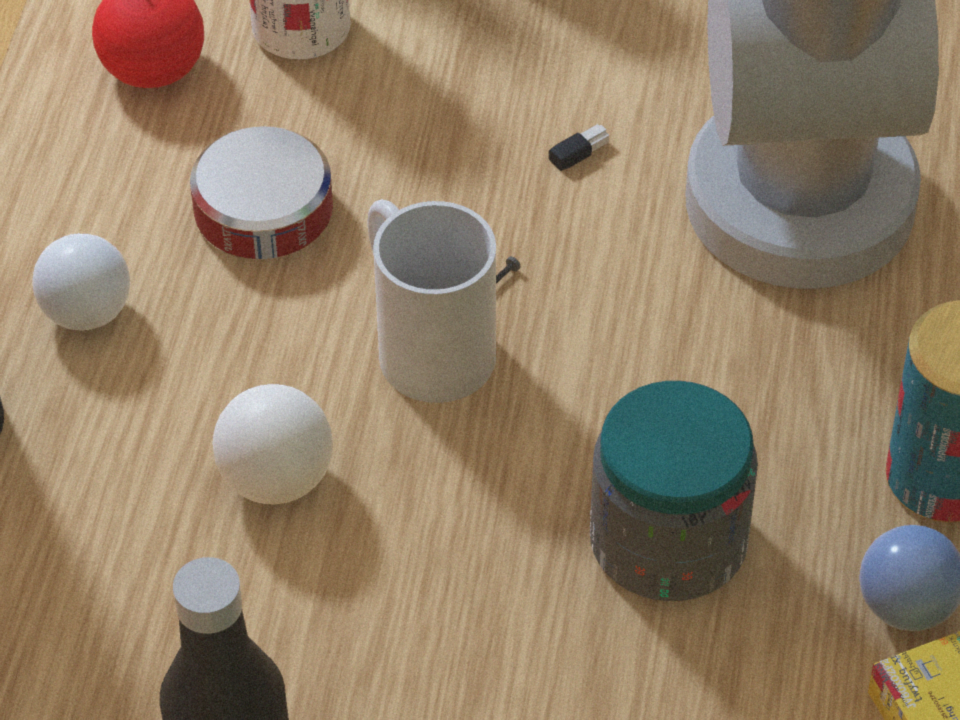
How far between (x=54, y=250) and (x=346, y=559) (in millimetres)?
255

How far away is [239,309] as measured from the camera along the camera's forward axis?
1.644 m

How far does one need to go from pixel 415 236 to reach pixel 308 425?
0.451 feet

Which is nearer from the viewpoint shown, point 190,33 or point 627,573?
point 627,573

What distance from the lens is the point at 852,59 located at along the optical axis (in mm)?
1537

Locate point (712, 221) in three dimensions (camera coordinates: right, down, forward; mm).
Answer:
(138, -82, 1644)

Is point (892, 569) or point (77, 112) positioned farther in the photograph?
point (77, 112)

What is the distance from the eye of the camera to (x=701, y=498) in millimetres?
1440

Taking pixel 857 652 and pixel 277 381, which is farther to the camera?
pixel 277 381

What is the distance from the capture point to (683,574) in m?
1.486

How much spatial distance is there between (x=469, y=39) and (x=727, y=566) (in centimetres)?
45.0

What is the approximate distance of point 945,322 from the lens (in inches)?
58.15

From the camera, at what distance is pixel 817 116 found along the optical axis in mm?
1554

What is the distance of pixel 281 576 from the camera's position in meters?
1.524

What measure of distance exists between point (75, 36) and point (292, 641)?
49.1 cm

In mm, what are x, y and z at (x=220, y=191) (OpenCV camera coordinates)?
(-155, -101, 1656)

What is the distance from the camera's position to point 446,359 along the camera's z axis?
61.76 inches
